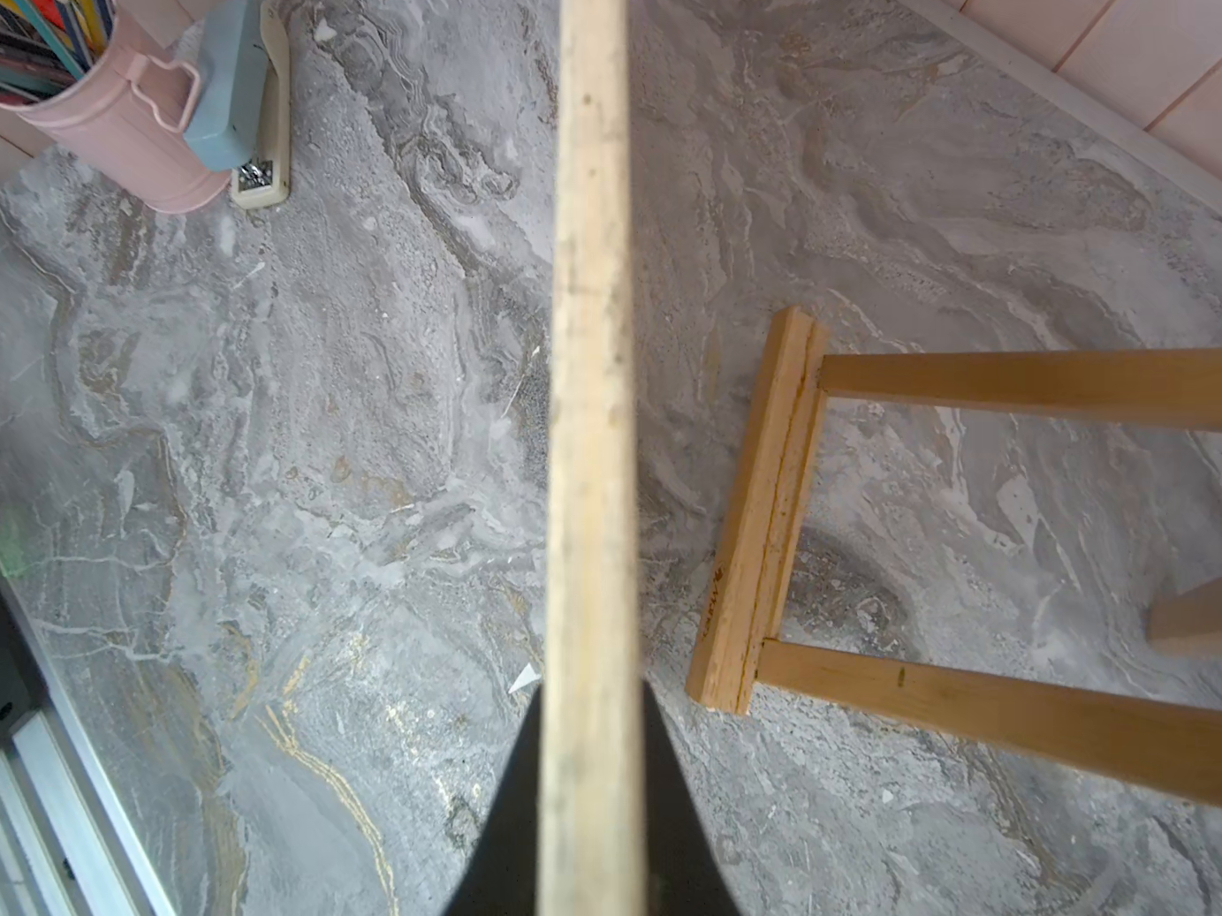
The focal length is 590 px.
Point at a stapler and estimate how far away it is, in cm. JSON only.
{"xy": [238, 130], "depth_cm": 40.3}
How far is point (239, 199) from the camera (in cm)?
44.2
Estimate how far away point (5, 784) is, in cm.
36.0
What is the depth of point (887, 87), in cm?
41.5
